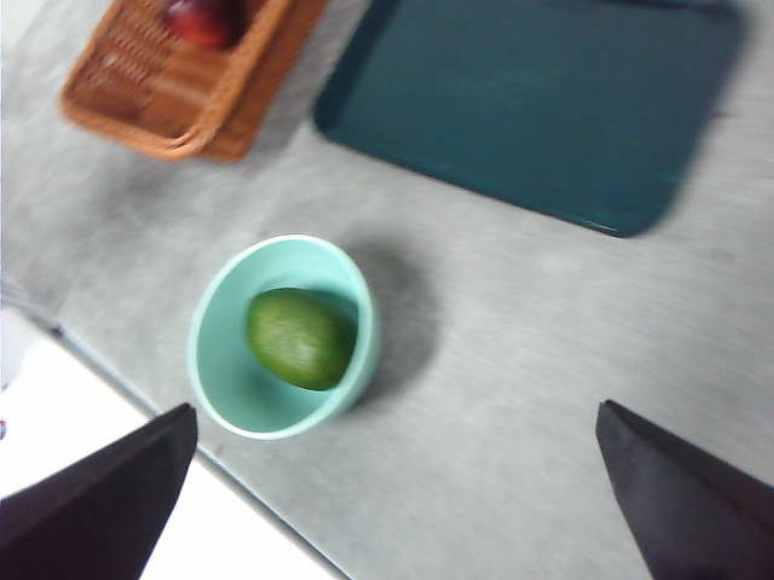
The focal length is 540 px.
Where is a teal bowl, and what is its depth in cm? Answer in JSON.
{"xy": [250, 401], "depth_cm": 33.0}
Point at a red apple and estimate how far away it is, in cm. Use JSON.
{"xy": [206, 23], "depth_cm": 43.3}
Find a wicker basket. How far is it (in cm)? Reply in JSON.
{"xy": [175, 99], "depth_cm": 48.6}
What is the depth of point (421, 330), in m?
0.34
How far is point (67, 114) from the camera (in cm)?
45.4
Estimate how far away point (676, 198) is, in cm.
30.6
